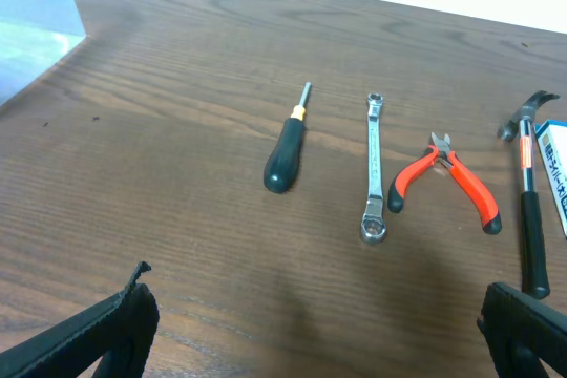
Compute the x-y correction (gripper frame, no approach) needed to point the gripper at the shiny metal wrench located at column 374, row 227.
To center the shiny metal wrench located at column 374, row 227 on the tool axis, the gripper moves 4.1 cm to the right and 5.7 cm down.
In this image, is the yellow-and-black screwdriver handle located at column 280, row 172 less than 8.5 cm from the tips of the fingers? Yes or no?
No
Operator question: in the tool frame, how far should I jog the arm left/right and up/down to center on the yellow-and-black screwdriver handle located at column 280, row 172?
You'd move 2.7 cm to the left and 2.5 cm down.
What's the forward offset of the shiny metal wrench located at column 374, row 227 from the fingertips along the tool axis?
14.0 cm ahead.
